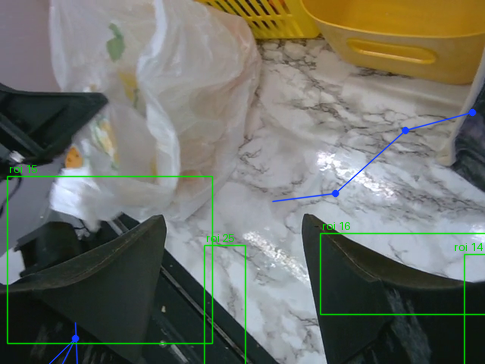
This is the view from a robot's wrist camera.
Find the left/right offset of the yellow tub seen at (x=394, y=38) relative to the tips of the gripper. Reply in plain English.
Approximately 5.3 in right.
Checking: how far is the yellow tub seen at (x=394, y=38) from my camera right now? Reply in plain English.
Looks like 9.9 in.
